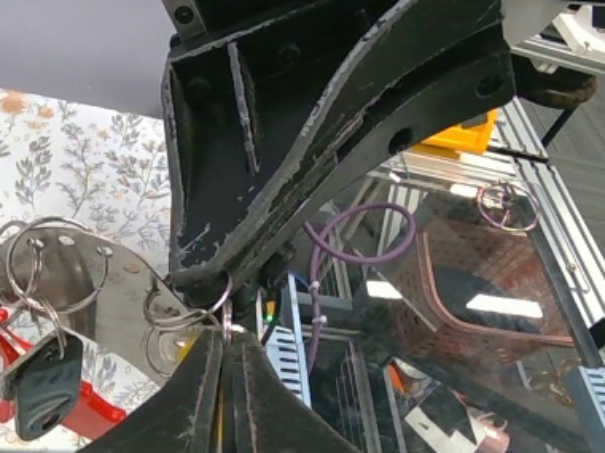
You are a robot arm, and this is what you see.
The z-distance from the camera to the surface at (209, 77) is 195 mm.
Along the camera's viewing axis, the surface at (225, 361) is 117 mm out.
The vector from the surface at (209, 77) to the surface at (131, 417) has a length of 131 mm.
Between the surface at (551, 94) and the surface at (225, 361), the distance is 1564 mm.
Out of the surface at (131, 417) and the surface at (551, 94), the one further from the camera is the surface at (551, 94).
